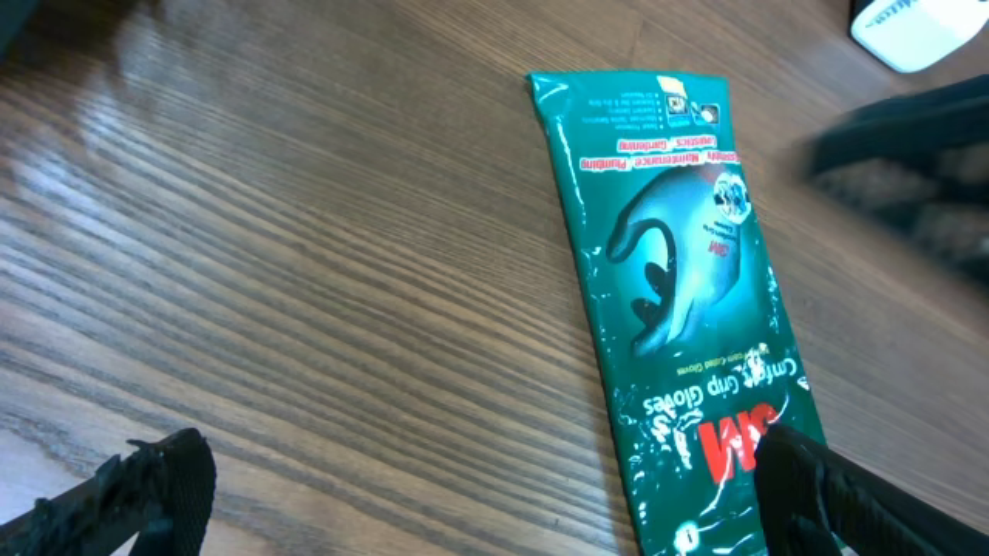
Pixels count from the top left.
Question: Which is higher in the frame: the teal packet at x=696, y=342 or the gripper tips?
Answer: The teal packet at x=696, y=342.

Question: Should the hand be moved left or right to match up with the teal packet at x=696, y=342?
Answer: Right.

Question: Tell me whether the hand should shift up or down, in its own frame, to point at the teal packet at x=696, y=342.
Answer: Down.

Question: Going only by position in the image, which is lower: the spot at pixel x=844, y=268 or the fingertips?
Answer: The fingertips.

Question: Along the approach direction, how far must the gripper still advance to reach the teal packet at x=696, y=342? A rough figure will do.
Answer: 15 centimetres.

